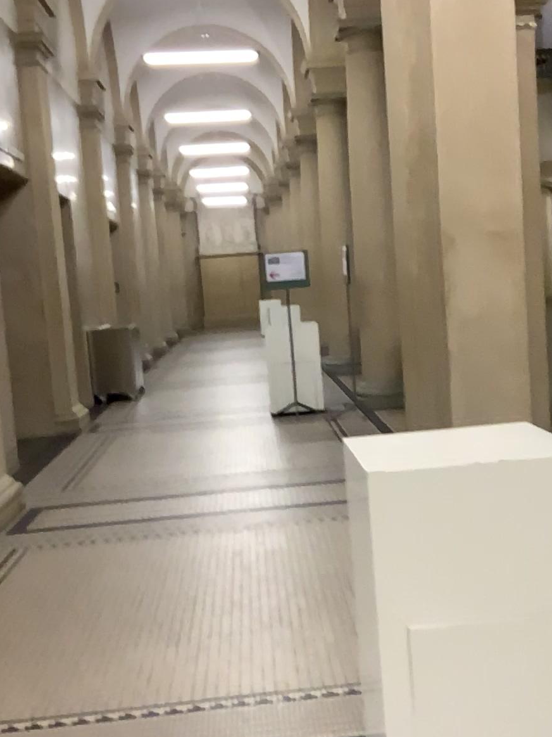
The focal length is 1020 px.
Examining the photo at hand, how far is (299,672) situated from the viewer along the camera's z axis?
3888 millimetres

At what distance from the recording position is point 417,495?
262 centimetres

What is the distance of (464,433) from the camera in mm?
2868

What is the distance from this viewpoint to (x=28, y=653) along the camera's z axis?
14.2 ft

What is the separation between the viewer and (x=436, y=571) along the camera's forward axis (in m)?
2.62

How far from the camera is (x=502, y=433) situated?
284 cm

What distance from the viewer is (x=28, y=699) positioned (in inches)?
151
